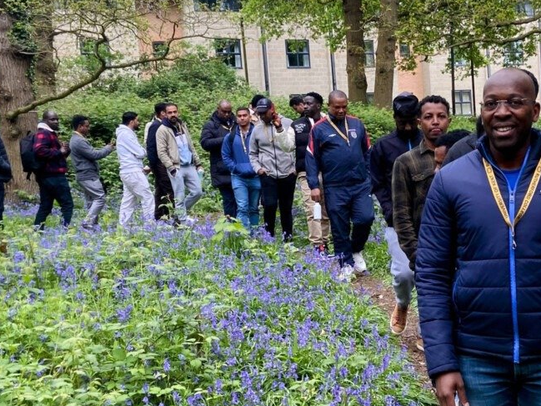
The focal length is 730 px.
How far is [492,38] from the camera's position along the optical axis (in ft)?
50.7

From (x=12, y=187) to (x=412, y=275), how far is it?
12136 mm

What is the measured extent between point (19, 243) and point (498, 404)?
20.7ft

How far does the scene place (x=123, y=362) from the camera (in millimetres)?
4675

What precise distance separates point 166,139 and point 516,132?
332 inches

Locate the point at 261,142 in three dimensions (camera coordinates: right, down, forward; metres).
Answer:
(-0.13, -0.81, 9.85)

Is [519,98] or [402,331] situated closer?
[519,98]

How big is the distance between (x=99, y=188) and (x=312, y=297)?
5521 mm

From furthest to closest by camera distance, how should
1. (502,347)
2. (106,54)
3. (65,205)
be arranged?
(106,54)
(65,205)
(502,347)

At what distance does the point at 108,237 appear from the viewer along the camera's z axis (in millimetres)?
7953

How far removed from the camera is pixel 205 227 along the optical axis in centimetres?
935

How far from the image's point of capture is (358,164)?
27.3 feet

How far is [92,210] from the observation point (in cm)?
1108

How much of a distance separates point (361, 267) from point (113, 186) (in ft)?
36.8

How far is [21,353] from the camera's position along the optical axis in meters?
5.07

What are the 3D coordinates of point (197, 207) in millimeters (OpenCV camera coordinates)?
(-1528, 87, 15148)

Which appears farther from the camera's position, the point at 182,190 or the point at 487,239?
the point at 182,190

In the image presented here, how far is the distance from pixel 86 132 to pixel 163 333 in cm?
711

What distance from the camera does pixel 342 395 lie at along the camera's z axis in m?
4.44

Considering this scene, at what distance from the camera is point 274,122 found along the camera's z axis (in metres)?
9.94

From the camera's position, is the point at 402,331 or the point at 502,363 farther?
the point at 402,331

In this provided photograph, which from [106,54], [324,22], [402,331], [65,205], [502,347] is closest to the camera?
[502,347]

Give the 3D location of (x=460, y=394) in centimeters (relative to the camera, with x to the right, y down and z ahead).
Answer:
(73, 74, 289)
